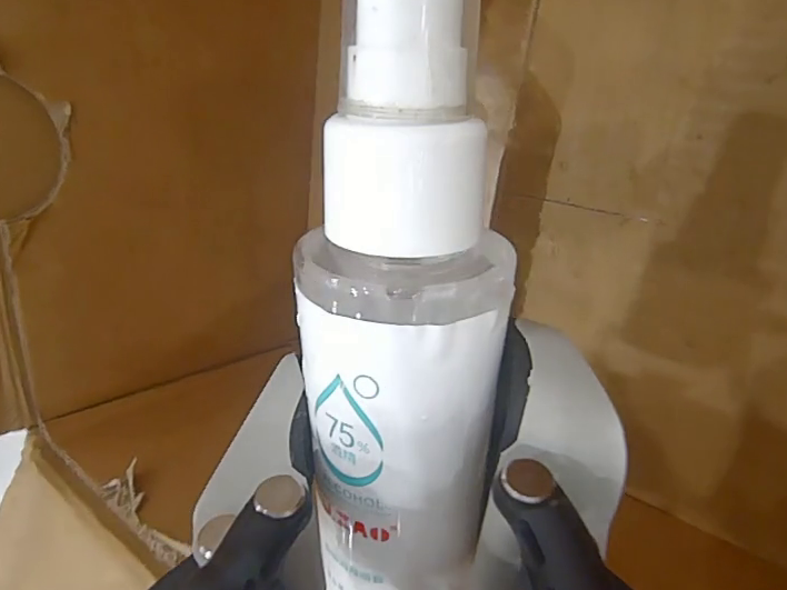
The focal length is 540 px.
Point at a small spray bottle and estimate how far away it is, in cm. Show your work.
Pixel: (401, 283)
Opposite edges: (297, 244), (512, 274)
Apparent span = sqrt((512 - 297)^2 + (274 - 244)^2) = 217 px
Actual span: about 3.9 cm
Distance from the camera = focal length * actual span / apparent span = 540 * 3.9 / 217 = 9.7 cm
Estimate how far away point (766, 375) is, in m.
0.176
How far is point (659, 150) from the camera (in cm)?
17.7
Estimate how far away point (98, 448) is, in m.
0.217
